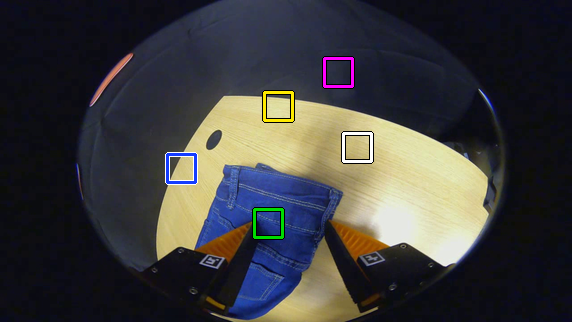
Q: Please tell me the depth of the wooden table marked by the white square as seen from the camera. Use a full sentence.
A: From the viewpoint of this photo, the wooden table marked by the white square is 0.15 metres away.
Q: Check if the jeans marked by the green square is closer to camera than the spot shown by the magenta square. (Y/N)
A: Y
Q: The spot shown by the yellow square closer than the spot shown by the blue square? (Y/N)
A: Y
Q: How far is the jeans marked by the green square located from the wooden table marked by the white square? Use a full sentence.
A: The segment joining the jeans marked by the green square and the wooden table marked by the white square has a length of 0.14 metres.
